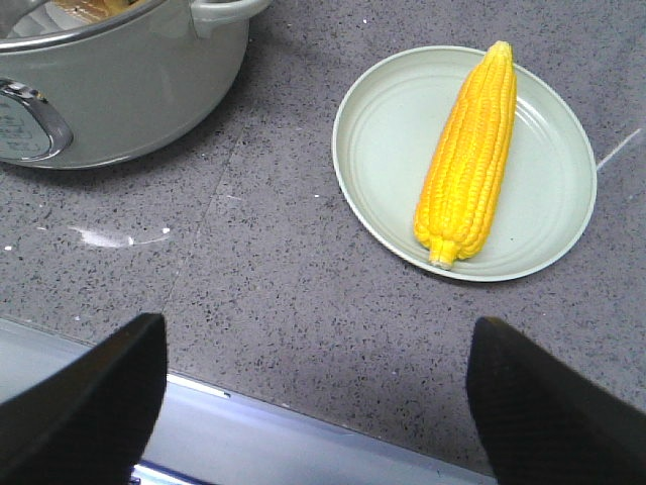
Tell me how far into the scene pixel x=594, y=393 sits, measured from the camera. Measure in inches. ~3.4 in
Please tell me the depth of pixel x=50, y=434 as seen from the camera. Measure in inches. ~2.8 in
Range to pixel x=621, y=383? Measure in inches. ~13.4 in
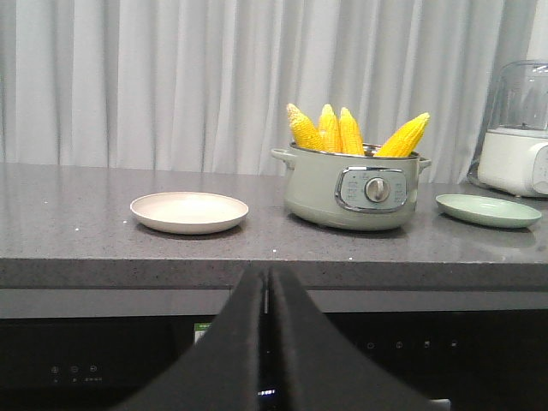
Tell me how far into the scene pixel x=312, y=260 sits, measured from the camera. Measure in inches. ~23.1 in
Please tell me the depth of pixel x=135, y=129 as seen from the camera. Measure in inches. ~43.6 in
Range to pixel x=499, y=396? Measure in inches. ~27.8 in
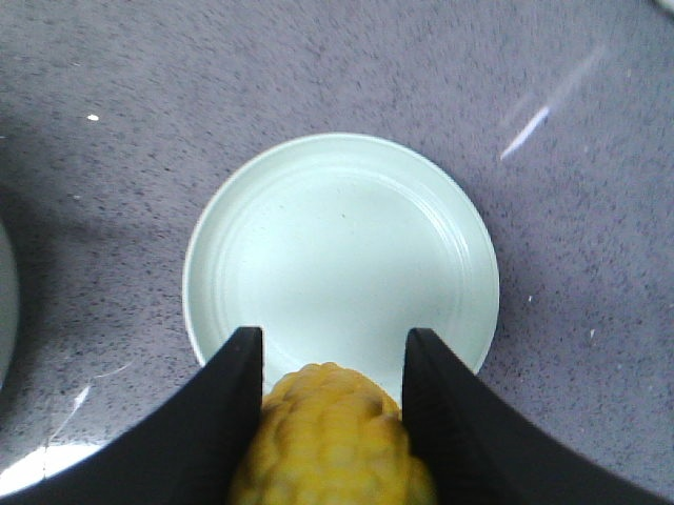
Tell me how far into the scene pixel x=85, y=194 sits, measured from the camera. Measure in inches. ~13.9 in
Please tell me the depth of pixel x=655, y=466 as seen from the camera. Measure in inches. ~13.6 in
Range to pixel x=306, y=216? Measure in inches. ~13.8 in
